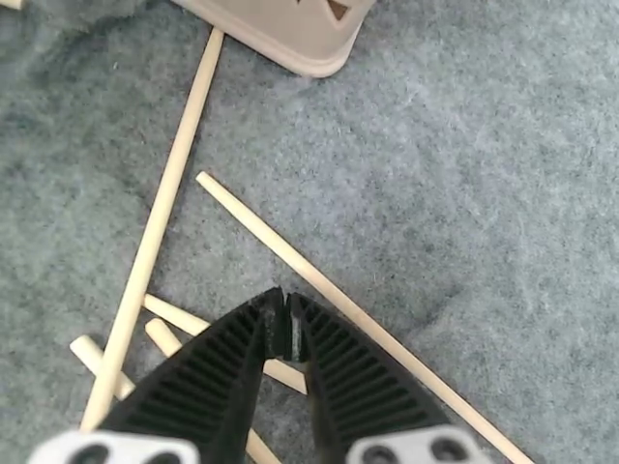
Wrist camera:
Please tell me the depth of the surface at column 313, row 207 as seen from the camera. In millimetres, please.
169 millimetres
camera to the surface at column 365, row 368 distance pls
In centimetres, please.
9.7 centimetres
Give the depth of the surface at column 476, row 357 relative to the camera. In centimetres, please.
18.0 centimetres
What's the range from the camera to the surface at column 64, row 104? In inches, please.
5.6 inches
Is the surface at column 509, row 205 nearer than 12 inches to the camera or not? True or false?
true
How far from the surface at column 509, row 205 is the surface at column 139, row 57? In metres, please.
0.166 metres
